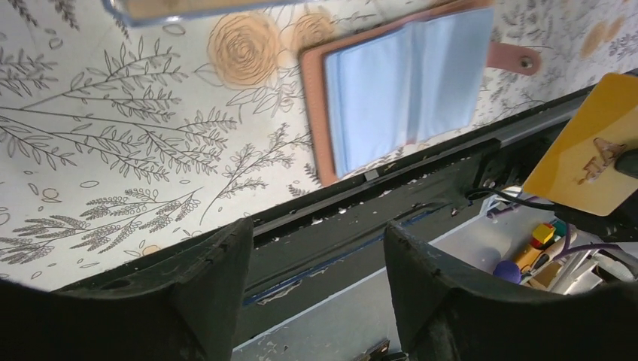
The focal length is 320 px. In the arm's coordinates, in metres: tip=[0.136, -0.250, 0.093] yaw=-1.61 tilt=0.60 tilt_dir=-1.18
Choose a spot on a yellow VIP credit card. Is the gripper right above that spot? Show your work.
Yellow VIP credit card: at (575, 178)
Going straight down, the gripper lands at: (249, 148)
Error right in the picture ≈ 0.170 m
Error up in the picture ≈ -0.013 m
Picture right, in the arm's axes = (cos(yaw), sin(yaw)) = (cos(-1.61), sin(-1.61)) = (-0.039, -0.999)
Picture up, in the arm's axes = (-sin(yaw), cos(yaw)) = (0.999, -0.039)
Move = error right × picture right + error up × picture up = 0.170 × (-0.039, -0.999) + (-0.013) × (0.999, -0.039) = (-0.020, -0.169) m
New position = tip + move = (0.136, -0.250) + (-0.020, -0.169) = (0.116, -0.419) m
Distance to move = √((-0.020)² + (-0.169)²) = 0.170 m
Lined up (within 0.02 m)? 0.170 ≥ 0.02, so no
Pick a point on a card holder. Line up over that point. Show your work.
Card holder: at (404, 77)
Going straight down, the gripper lands at: (249, 148)
Error right in the picture ≈ 0.115 m
Error up in the picture ≈ 0.030 m
Picture right, in the arm's axes = (cos(yaw), sin(yaw)) = (cos(-1.61), sin(-1.61)) = (-0.039, -0.999)
Picture up, in the arm's axes = (-sin(yaw), cos(yaw)) = (0.999, -0.039)
Move = error right × picture right + error up × picture up = 0.115 × (-0.039, -0.999) + 0.030 × (0.999, -0.039) = (0.025, -0.116) m
New position = tip + move = (0.136, -0.250) + (0.025, -0.116) = (0.161, -0.366) m
Distance to move = √(0.025² + (-0.116)²) = 0.119 m
Lined up to begin with (within 0.02 m)? 0.119 ≥ 0.02, so no
